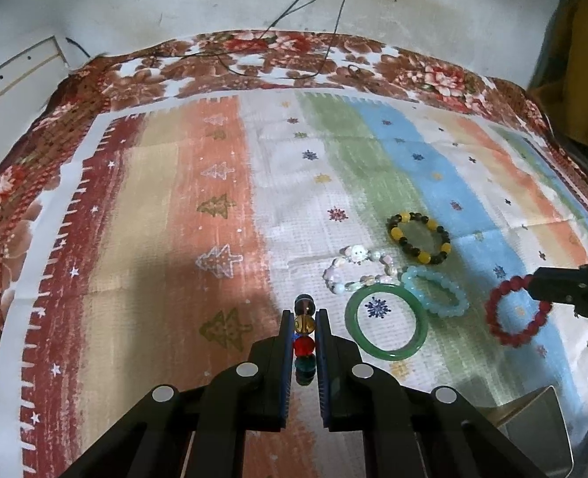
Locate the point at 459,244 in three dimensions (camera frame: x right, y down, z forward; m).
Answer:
(0.208, 0.004, 0.296)

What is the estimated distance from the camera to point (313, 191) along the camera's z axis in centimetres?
32.3

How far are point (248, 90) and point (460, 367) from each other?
598 millimetres

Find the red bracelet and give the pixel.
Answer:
(515, 311)

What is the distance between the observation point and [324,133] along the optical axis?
420 millimetres

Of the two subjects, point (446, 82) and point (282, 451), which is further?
point (446, 82)

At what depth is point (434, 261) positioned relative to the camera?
0.271 m

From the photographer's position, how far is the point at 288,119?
44.0 cm

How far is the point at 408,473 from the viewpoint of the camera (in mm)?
37

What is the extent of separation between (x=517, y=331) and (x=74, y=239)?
1.741ft

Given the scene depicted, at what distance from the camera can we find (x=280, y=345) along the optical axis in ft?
0.304

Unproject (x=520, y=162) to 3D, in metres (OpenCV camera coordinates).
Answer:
(0.598, -0.215, 0.512)

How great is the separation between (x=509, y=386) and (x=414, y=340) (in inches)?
5.11

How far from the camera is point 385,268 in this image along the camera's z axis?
10.35 inches

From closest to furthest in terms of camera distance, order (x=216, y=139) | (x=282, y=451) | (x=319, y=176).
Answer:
(x=282, y=451), (x=319, y=176), (x=216, y=139)

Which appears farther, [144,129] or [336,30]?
[336,30]

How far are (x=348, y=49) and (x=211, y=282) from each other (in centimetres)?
86.5

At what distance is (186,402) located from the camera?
2.59 inches
